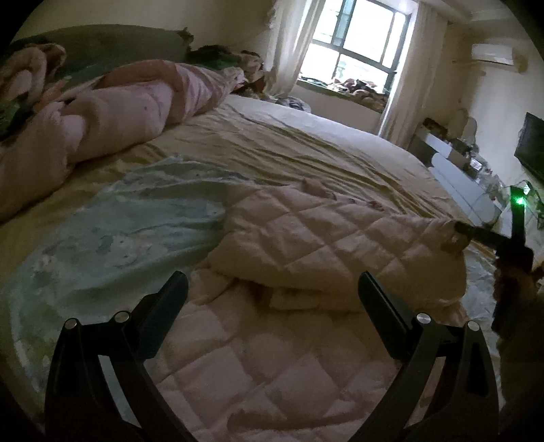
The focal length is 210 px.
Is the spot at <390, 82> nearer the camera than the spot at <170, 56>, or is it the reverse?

the spot at <170, 56>

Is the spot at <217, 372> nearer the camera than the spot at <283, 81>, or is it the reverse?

the spot at <217, 372>

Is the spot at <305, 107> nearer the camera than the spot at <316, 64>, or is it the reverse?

the spot at <305, 107>

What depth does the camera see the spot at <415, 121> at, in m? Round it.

2.1 m

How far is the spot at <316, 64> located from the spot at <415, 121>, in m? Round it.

1.7 m

